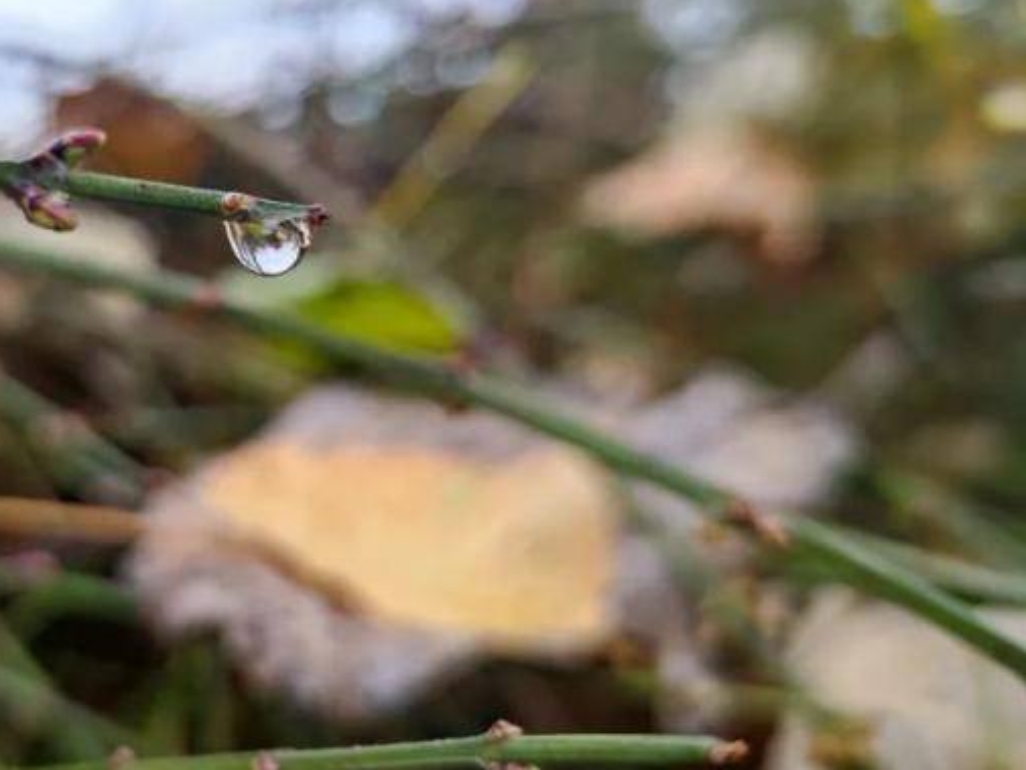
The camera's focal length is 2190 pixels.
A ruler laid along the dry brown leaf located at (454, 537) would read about 5cm.
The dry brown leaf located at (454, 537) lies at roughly 17cm from the camera.
